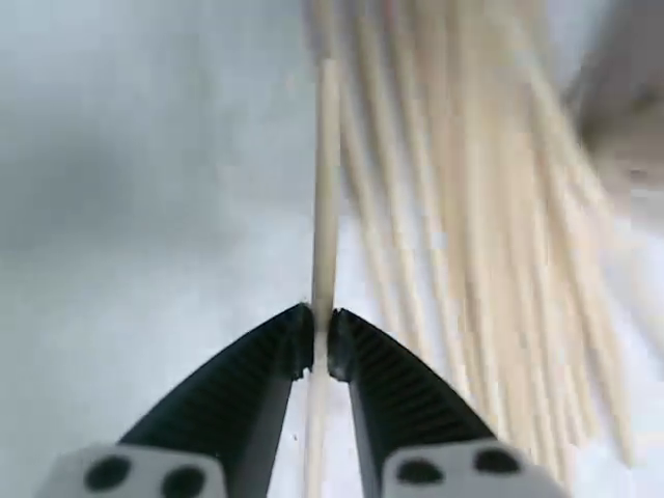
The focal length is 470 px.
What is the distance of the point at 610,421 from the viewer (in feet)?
0.62

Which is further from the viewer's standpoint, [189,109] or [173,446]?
[189,109]

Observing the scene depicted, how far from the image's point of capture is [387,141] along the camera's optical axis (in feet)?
0.50

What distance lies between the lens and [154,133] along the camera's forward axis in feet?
0.48

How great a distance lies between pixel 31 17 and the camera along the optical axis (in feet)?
0.44

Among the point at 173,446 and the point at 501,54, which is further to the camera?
the point at 501,54

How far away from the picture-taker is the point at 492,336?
0.17 meters

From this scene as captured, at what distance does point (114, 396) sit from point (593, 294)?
176 mm

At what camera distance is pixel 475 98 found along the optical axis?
0.495ft

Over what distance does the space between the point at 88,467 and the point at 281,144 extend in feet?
0.34

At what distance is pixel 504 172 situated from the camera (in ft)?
0.52

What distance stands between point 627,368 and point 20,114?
0.23m

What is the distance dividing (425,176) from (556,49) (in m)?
0.06

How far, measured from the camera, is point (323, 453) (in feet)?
0.58

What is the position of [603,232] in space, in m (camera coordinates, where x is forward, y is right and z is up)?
(0.167, 0.093, 0.006)

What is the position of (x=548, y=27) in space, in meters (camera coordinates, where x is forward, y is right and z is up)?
(0.147, 0.065, 0.069)

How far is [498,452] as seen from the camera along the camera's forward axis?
7.9cm

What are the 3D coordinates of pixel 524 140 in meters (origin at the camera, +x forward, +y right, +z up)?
(0.156, 0.061, 0.036)

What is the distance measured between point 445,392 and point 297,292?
7.7 cm

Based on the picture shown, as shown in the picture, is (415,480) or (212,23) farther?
(212,23)

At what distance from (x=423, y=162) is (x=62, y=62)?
0.374ft
